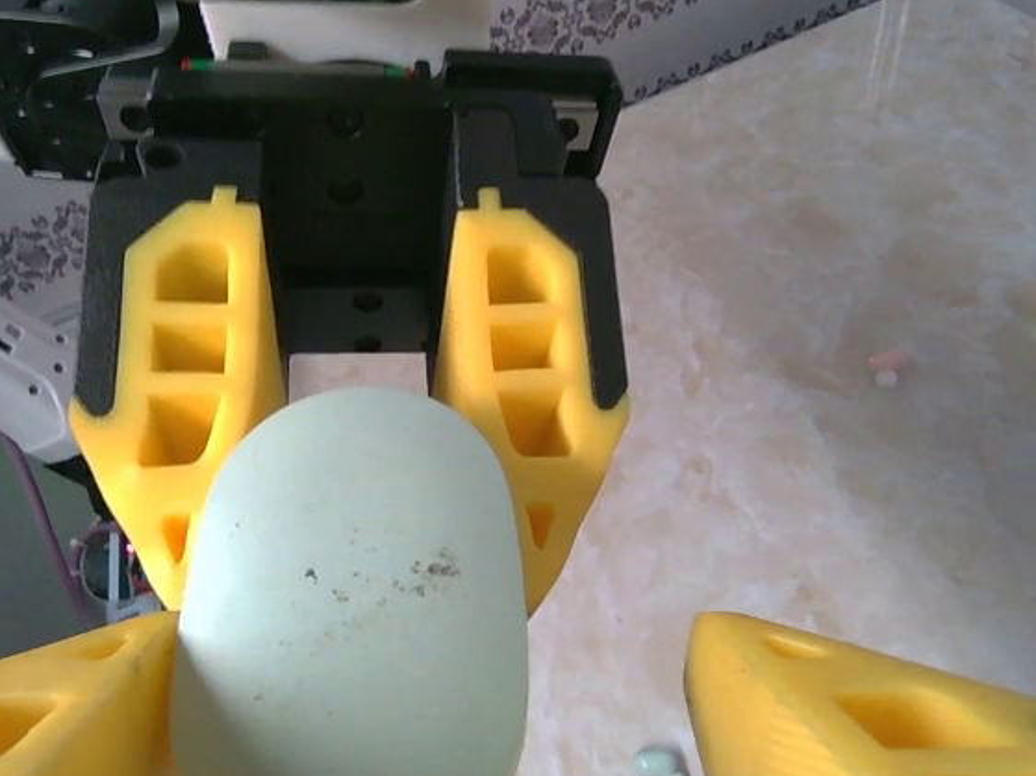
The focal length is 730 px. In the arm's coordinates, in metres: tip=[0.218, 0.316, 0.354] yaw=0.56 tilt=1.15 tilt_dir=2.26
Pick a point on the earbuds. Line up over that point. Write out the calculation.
Earbuds: pixel (660, 769)
Spot straight below the gripper: (448, 649)
Gap right in the image ≈ 0.019 m
Gap up in the image ≈ 0.044 m (as if seen from straight overhead; perspective puts the point's pixel below the landing spot)
Image right, in the arm's axes = (cos(yaw), sin(yaw)) = (cos(0.56), sin(0.56)) = (0.847, 0.531)
Image up, in the arm's axes = (-sin(yaw), cos(yaw)) = (-0.531, 0.847)
Move = gap right × image right + gap up × image up = 0.019 × (0.847, 0.531) + 0.044 × (-0.531, 0.847) = (-0.007, 0.047) m
Goal = tip + move = (0.218, 0.316) + (-0.007, 0.047) = (0.211, 0.363) m
Distance to move = √((-0.007)² + 0.047²) = 0.048 m
Lined up before moving (within 0.02 m)? 0.048 ≥ 0.02, so no
